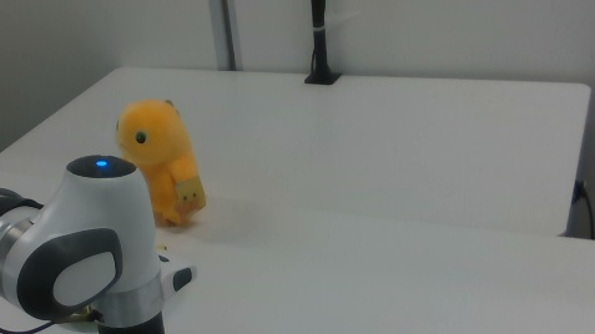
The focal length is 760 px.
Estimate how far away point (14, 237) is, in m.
0.712
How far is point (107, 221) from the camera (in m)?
0.739
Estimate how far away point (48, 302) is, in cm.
70.6
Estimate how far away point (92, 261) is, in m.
0.718
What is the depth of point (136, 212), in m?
0.757
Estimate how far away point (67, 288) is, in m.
0.711
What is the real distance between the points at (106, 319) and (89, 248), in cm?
12.3
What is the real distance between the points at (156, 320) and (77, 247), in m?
0.170
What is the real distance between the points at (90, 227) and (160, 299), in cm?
14.2
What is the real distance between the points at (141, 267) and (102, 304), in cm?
5.9
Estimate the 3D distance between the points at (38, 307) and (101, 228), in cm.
9.6
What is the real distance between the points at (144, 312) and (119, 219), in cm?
11.9
